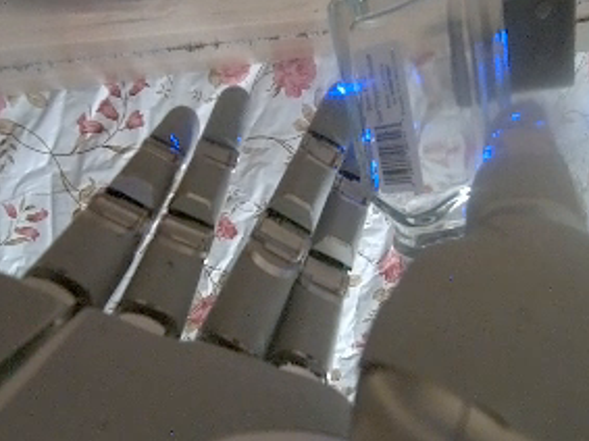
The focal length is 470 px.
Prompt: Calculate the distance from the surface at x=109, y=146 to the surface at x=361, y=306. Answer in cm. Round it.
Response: 41 centimeters

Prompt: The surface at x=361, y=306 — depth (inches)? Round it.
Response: 28 inches

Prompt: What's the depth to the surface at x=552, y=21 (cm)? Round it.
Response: 25 centimeters

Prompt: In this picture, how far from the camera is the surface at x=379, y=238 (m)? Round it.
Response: 0.70 meters

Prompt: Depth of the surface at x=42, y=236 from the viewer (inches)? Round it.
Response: 22 inches

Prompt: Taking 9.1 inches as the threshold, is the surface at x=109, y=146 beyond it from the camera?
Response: Yes

